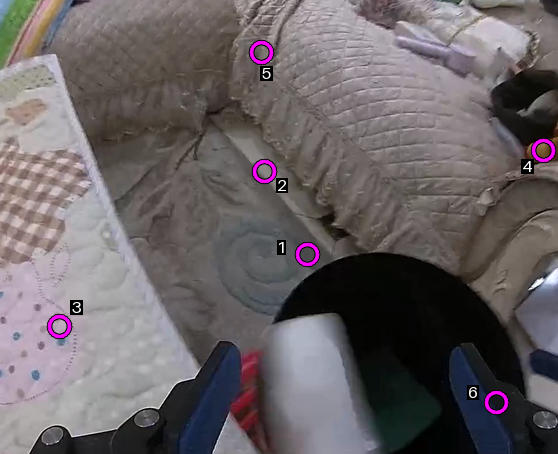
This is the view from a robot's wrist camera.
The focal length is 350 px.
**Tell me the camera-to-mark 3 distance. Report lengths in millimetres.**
About 165 millimetres

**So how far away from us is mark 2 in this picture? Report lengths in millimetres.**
About 996 millimetres

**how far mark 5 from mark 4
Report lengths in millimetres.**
About 752 millimetres

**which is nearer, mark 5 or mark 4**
Mark 4

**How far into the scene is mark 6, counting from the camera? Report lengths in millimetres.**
About 69 millimetres

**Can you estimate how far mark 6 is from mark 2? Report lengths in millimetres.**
About 953 millimetres

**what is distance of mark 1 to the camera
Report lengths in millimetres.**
About 843 millimetres

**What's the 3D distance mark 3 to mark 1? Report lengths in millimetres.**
About 705 millimetres

